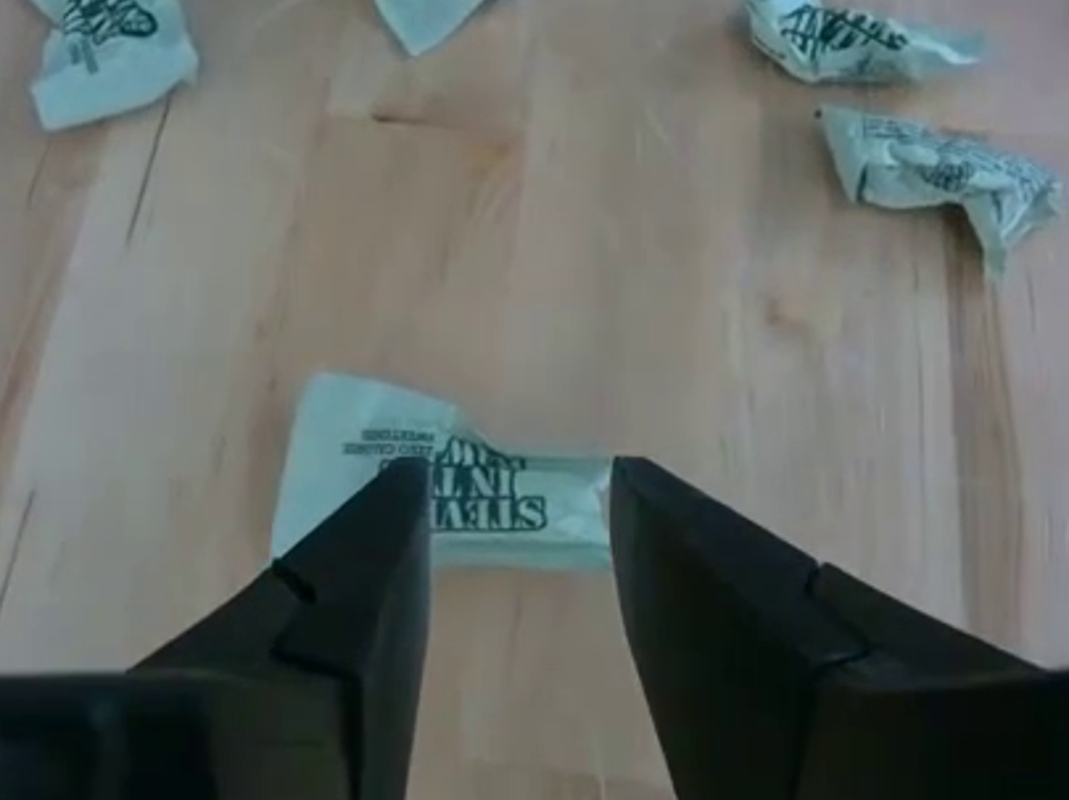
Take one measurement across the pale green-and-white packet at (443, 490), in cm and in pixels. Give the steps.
Actual size ≈ 2.9 cm
Opposite edges: (440, 563), (447, 403)
Size in pixels = √((447 − 440)² + (563 − 403)²) = 160 px
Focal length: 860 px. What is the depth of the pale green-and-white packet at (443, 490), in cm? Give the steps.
Depth = focal length × actual size / size in pixels = 860 × 2.9 / 160 = 15.6 cm
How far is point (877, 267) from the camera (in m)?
0.17
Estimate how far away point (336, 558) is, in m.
0.08
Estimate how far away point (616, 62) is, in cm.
18.8
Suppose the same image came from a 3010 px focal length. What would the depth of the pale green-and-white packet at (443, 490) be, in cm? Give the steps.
Depth = focal length × actual size / size in pixels = 3010 × 2.9 / 160 = 54.6 cm
